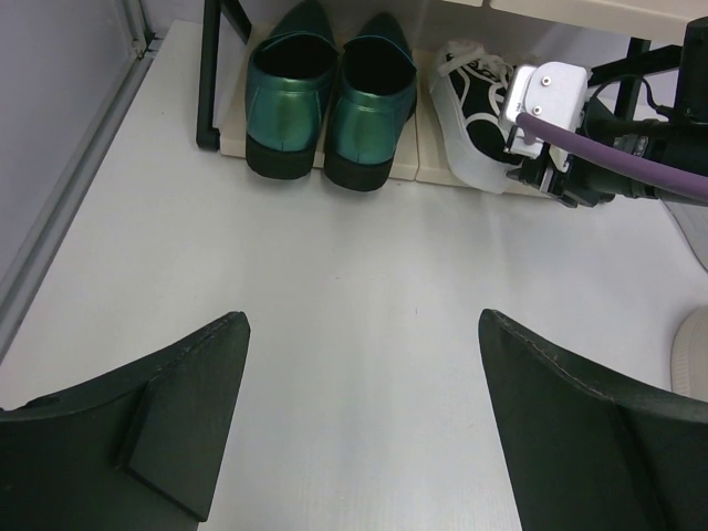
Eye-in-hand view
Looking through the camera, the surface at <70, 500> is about 6 cm away.
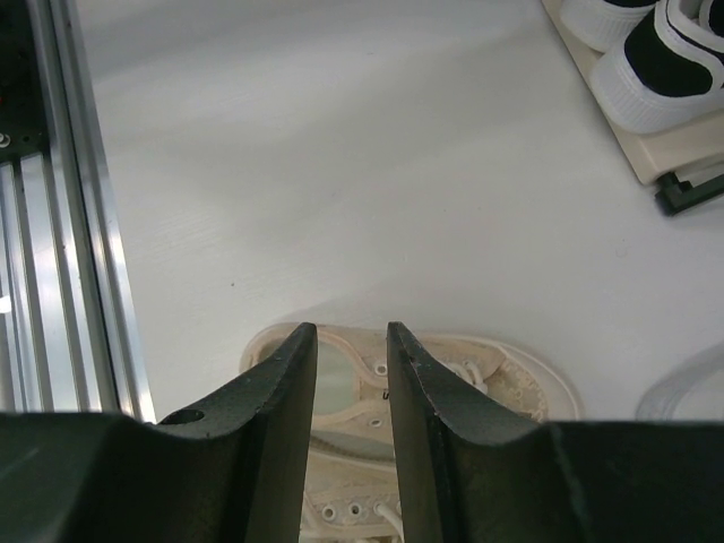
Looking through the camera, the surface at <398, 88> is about 42 cm away.
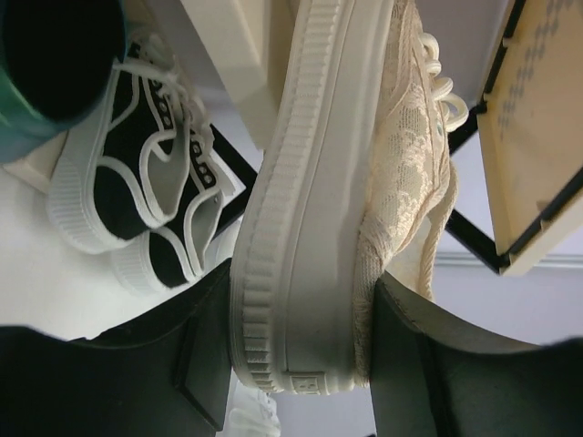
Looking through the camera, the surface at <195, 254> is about 34 cm away.
